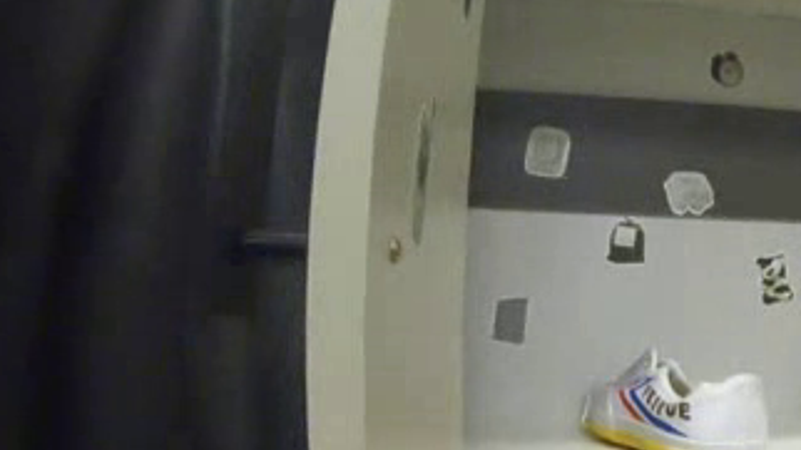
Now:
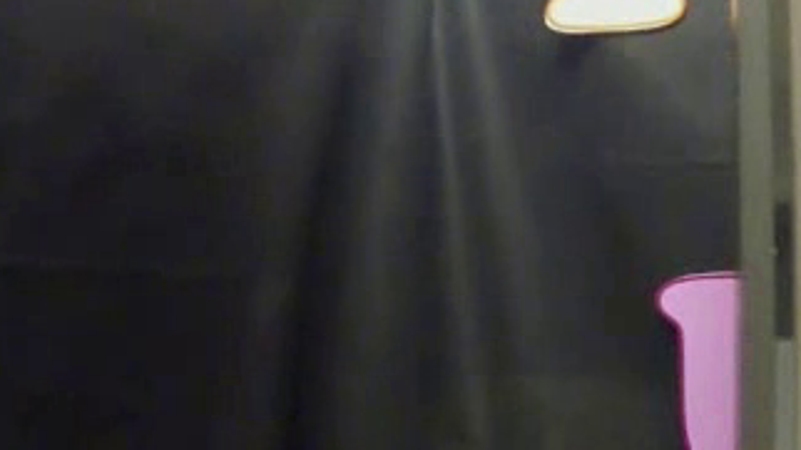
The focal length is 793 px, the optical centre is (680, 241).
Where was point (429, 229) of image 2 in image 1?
[196, 128]
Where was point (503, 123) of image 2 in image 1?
[275, 40]
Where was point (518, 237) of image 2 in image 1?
[273, 138]
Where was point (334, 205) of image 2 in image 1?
[115, 92]
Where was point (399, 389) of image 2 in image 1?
[155, 272]
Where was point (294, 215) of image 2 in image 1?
[79, 92]
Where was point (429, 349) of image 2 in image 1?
[185, 239]
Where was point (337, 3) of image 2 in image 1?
out of view
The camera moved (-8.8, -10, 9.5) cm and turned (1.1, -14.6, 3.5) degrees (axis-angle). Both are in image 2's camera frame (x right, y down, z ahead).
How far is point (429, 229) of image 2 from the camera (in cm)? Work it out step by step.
In image 1: (196, 128)
Lens distortion: too large to triangulate
Depth ≈ 90.8 cm
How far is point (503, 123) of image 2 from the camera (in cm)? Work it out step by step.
In image 1: (275, 40)
Lens distortion: too large to triangulate
Depth ≈ 91.5 cm
